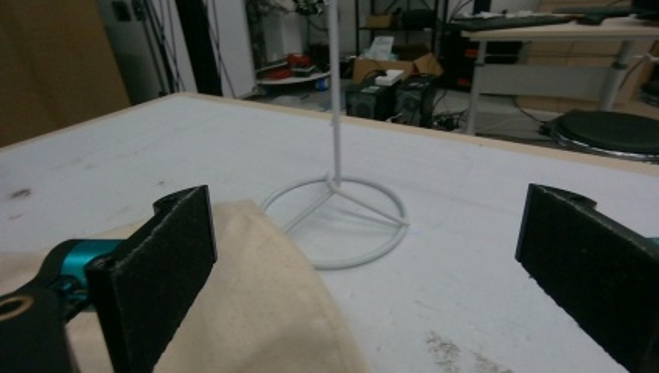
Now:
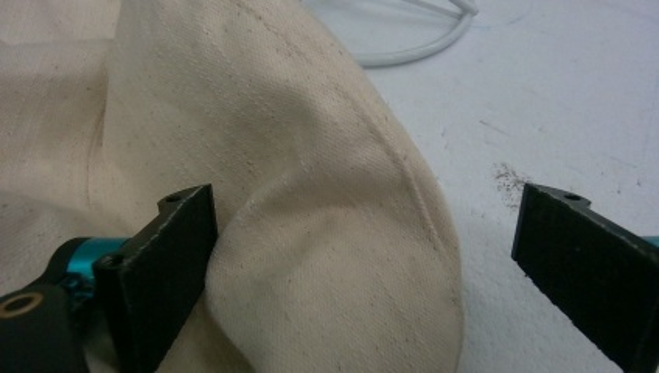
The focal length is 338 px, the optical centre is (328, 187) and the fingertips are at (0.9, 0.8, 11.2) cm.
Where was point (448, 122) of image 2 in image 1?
[392, 303]
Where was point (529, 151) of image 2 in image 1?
[449, 320]
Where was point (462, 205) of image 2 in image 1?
[404, 365]
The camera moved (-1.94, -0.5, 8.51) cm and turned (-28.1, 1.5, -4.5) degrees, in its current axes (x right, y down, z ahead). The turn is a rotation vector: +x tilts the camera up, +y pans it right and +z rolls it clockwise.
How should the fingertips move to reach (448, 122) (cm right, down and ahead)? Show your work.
Same point in image 1: (392, 303)
Lens distortion: small
Corrected for the turn = (392, 303) rotated by (28.1, -1.5, 4.5) degrees = (378, 137)
Parallax in x = 378 − 448 = -70 px
Pixels from centre = 378 − 328 = 50 px
Depth = (focal length × move right − pixels from centre × move ahead) ÷ parallax = (338 × (-1.94) − 50 × 8.51) ÷ (-70) = (-655.72 − 425.5) ÷ (-70) = -1081.22 ÷ (-70) = 15.4 cm
Right of the camera = (x − centre x) × depth ÷ focal length = (448 − 328) × 15.4 ÷ 338 = 5.5 cm
Down from the camera = (y − centre y) × depth ÷ focal length = (122 − 187) × 15.4 ÷ 338 = -3.0 cm
Offset = (right, down, depth) − fingertips = (5.5, -3.0, 15.4) − (0.9, 0.8, 11.2) = (4.6, -3.8, 4.2) cm
Is that point where the fingertips would close? no
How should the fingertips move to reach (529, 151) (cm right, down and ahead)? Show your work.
Same point in image 1: (449, 320)
Lens distortion: small
Corrected for the turn = (449, 320) rotated by (28.1, -1.5, 4.5) degrees = (427, 156)
Parallax in x = 427 − 529 = -102 px
Pixels from centre = 427 − 328 = 99 px
Depth = (focal length × move right − pixels from centre × move ahead) ÷ parallax = (338 × (-1.94) − 99 × 8.51) ÷ (-102) = (-655.72 − 842.49) ÷ (-102) = -1498.21 ÷ (-102) = 14.7 cm
Right of the camera = (x − centre x) × depth ÷ focal length = (529 − 328) × 14.7 ÷ 338 = 8.7 cm
Down from the camera = (y − centre y) × depth ÷ focal length = (151 − 187) × 14.7 ÷ 338 = -1.6 cm
Offset = (right, down, depth) − fingertips = (8.7, -1.6, 14.7) − (0.9, 0.8, 11.2) = (7.8, -2.4, 3.5) cm
Is that point where the fingertips would close? no
